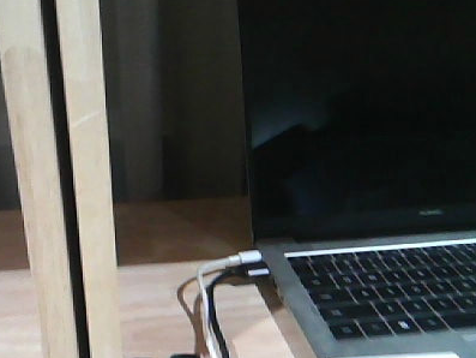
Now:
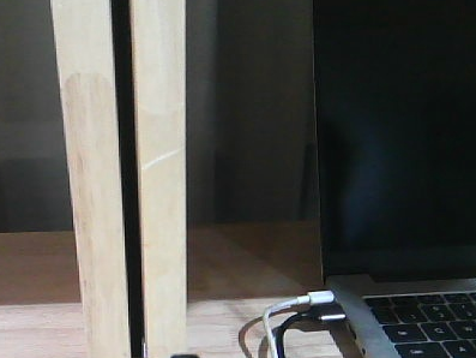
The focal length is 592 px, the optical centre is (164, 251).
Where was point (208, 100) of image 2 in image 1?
[154, 88]
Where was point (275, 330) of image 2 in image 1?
[207, 285]
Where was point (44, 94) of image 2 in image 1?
[2, 84]
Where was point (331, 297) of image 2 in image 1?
[258, 256]
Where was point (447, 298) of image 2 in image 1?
[358, 254]
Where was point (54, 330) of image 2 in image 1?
[12, 292]
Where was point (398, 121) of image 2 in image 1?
[315, 101]
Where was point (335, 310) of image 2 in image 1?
[260, 267]
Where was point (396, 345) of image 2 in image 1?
[309, 292]
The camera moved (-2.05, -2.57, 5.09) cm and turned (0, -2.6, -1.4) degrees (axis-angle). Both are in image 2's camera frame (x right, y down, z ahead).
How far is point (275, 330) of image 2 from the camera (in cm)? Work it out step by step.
In image 1: (207, 285)
Lens distortion: small
Corrected for the turn = (207, 285) rotated by (0, 2.6, 1.4) degrees = (233, 287)
Shift in y = 287 - 330 = -43 px
Pixels from centre = 287 - 251 = 36 px
Depth = (focal length × move down - pixels from centre × move ahead) / shift = (592 × (-2.57) - 36 × 5.09) / (-43) = (-1521.44 - 183.24) / (-43) = -1704.68 / (-43) = 39.6 cm
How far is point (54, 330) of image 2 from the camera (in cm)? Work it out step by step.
In image 1: (12, 292)
Lens distortion: small
Corrected for the turn = (12, 292) rotated by (0, 2.6, 1.4) degrees = (39, 288)
Shift in y = 288 - 330 = -42 px
Pixels from centre = 288 - 251 = 37 px
Depth = (focal length × move down - pixels from centre × move ahead) / shift = (592 × (-2.57) - 37 × 5.09) / (-42) = (-1521.44 - 188.33) / (-42) = -1709.77 / (-42) = 40.7 cm
